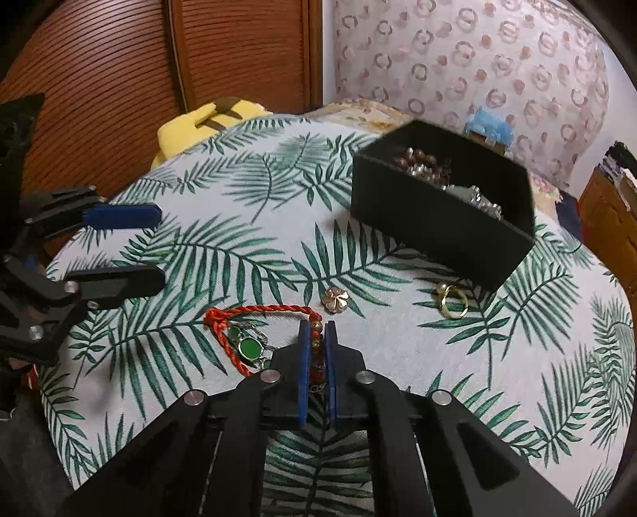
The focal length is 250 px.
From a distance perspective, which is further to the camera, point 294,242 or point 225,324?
point 294,242

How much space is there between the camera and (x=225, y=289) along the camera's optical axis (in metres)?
0.15

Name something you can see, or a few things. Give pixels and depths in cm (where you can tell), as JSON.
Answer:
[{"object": "gold ring", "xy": [452, 304]}, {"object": "red cord bracelet", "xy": [255, 312]}, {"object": "gold flower charm", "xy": [335, 299], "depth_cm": 14.3}, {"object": "black box", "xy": [442, 223], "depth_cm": 13.7}]

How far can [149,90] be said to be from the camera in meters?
0.50

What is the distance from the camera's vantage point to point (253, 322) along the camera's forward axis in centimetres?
13.9

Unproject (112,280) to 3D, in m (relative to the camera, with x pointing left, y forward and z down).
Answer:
(0.095, 0.084, 0.006)

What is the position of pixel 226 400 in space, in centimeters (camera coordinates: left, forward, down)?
(3.1, 7.2, 4.5)

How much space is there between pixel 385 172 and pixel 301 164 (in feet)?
0.43

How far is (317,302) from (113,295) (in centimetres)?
11.3

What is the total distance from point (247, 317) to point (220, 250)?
6.2cm

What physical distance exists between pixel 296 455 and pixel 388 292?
0.358 ft

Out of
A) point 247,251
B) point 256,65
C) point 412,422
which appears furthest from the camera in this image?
point 256,65

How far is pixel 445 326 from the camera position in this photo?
5.23 inches

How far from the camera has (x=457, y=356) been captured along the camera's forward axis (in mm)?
120

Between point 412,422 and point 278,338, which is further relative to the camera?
point 278,338

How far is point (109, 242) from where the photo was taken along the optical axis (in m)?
0.19

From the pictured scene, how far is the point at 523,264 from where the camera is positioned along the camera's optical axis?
0.16 meters

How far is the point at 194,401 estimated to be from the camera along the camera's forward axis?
6.2 cm
